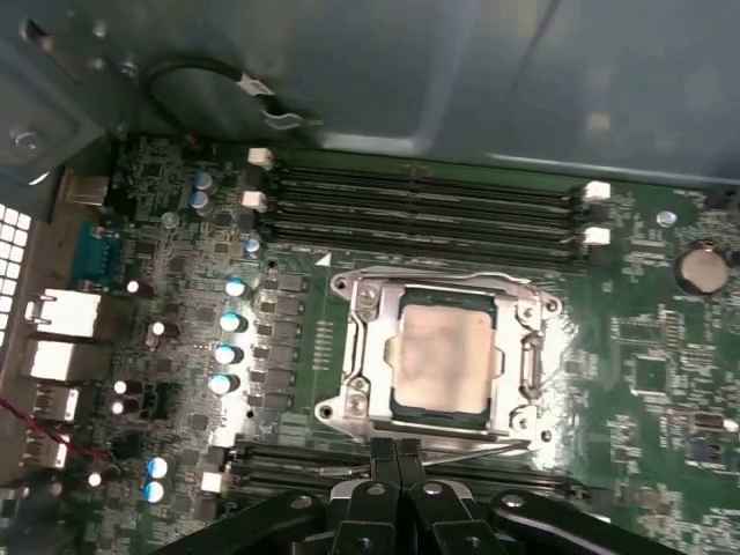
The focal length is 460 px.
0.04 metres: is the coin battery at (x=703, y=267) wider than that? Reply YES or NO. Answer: NO.
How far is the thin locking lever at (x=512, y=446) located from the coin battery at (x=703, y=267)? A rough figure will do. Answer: Somewhere around 0.12 metres.
